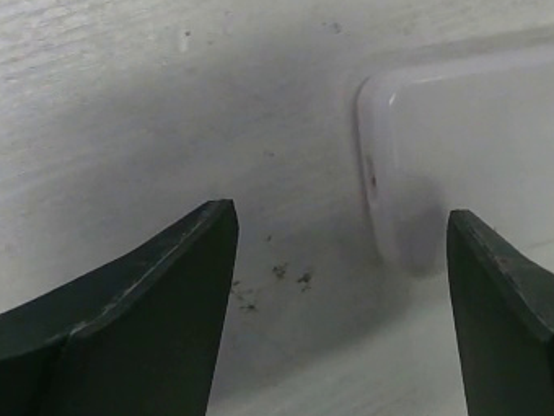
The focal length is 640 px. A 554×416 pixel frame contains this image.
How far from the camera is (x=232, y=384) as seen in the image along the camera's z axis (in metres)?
0.17

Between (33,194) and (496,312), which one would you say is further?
(33,194)

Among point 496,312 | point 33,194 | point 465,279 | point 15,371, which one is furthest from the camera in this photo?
point 33,194

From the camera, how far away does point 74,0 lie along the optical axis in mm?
146

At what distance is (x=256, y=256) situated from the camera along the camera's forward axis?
6.58 inches

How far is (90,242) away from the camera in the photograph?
0.517 ft

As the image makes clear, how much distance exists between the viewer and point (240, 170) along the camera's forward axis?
0.16 m

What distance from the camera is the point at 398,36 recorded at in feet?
0.54

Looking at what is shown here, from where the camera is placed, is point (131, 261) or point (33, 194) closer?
point (131, 261)

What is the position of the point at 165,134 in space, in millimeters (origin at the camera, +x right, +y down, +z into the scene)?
(-26, -18, 156)

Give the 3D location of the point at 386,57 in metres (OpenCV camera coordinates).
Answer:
(0.029, -0.039, 0.164)

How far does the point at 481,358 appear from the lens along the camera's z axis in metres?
0.10

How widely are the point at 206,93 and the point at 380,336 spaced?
82 mm

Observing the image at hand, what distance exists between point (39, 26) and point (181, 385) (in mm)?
84

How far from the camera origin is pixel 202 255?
0.13 meters

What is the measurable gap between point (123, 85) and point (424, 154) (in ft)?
0.24

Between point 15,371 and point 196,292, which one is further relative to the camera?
point 196,292

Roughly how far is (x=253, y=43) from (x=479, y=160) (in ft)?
0.21

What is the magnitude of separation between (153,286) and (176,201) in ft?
0.20

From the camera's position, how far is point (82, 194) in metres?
0.15

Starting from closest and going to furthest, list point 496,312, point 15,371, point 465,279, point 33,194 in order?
point 15,371
point 496,312
point 465,279
point 33,194

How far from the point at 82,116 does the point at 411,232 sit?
3.22 inches

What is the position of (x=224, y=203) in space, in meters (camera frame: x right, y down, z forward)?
(-0.012, -0.001, 0.148)
